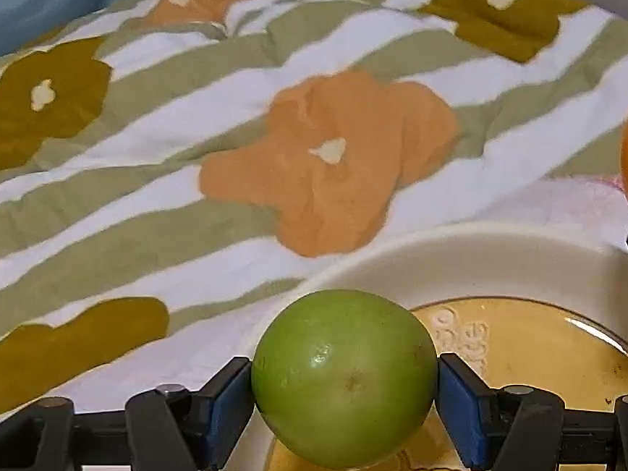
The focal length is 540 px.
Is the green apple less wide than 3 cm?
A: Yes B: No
B
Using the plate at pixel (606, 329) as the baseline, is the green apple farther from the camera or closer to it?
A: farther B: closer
B
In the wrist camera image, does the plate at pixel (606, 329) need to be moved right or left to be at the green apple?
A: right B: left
B
